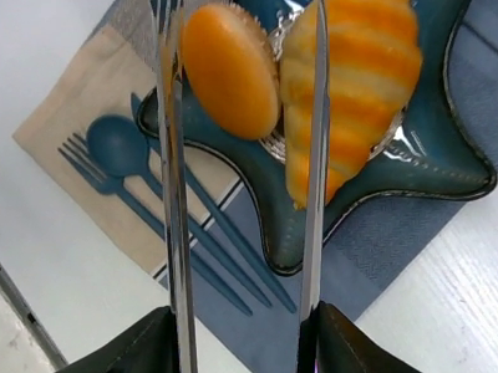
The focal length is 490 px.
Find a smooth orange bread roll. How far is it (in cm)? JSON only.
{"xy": [228, 60], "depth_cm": 26.2}
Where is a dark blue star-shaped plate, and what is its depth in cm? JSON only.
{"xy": [432, 159], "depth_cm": 29.6}
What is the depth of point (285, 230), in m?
0.31
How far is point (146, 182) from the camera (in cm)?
34.3
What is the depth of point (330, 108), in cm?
25.9
